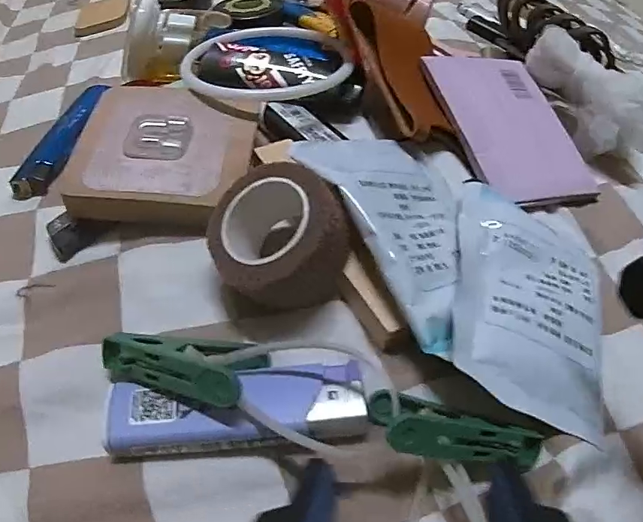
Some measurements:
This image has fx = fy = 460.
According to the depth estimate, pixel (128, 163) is 166 millimeters from the camera.
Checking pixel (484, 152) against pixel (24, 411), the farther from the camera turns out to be pixel (484, 152).
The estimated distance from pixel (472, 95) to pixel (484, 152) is 38 millimeters.
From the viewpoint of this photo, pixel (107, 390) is 129 millimeters away.
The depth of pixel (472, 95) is 210 millimeters.
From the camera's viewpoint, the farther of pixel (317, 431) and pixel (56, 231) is pixel (56, 231).
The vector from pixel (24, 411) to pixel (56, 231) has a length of 71 millimeters.
